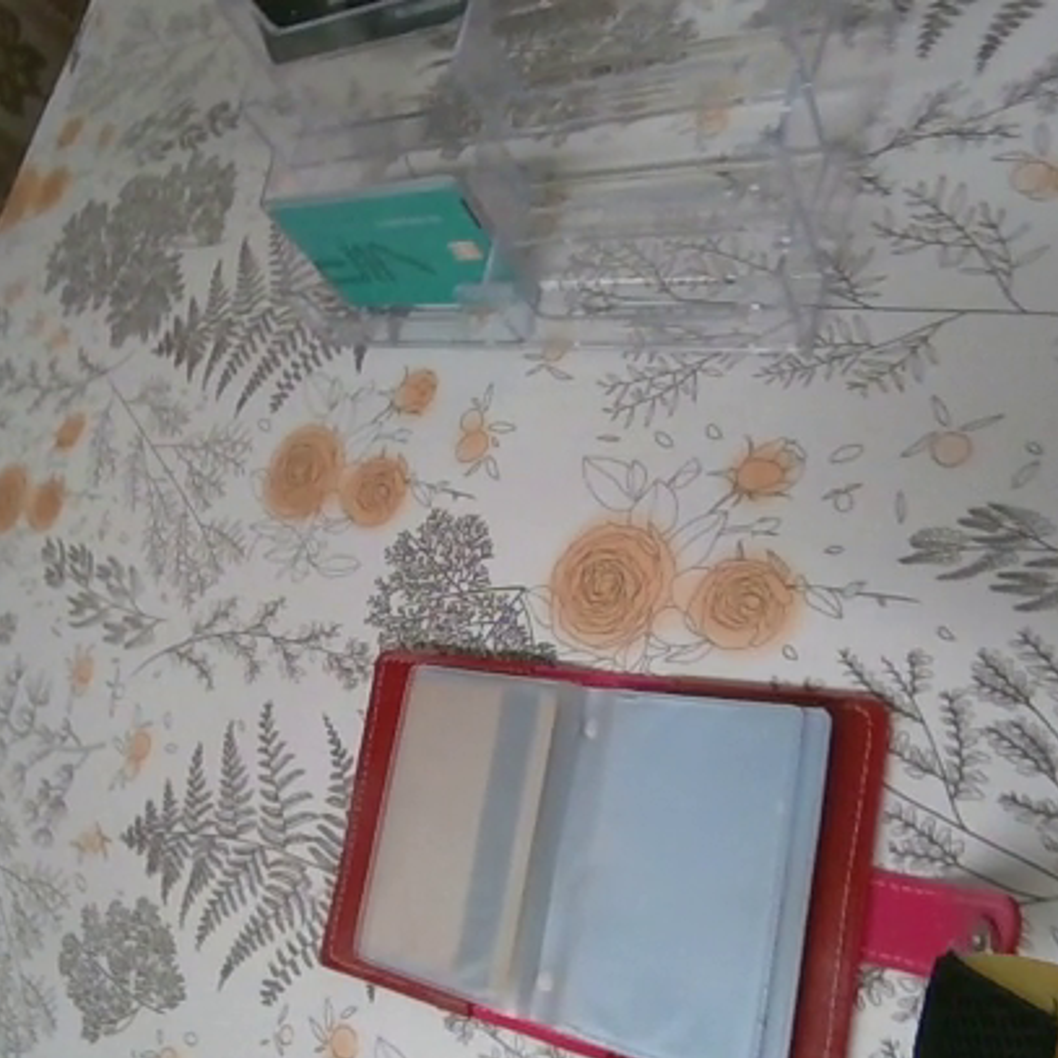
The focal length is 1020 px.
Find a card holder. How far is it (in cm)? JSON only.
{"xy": [617, 885], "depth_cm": 27.0}
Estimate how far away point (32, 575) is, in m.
0.497
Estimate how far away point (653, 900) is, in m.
0.263
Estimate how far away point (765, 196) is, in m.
0.310
